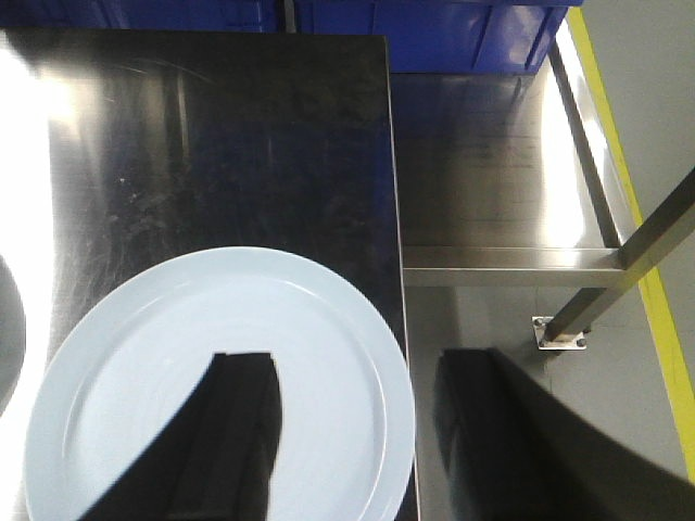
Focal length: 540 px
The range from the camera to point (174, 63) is 16 inches.
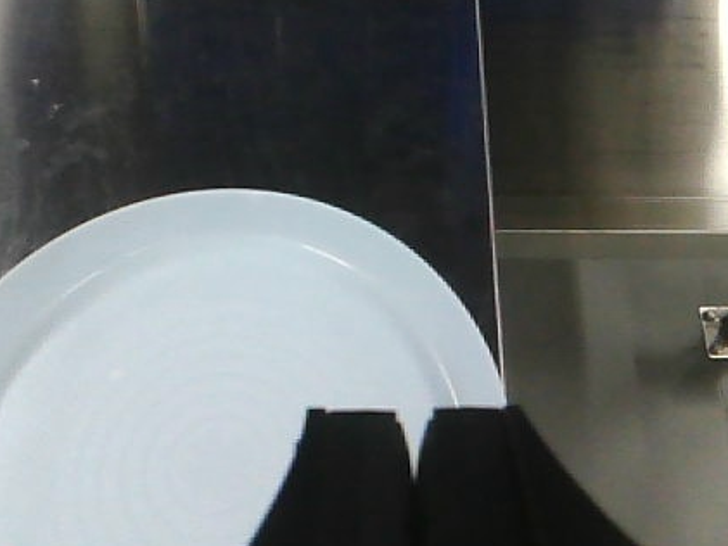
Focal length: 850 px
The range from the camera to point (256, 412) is 11 inches.
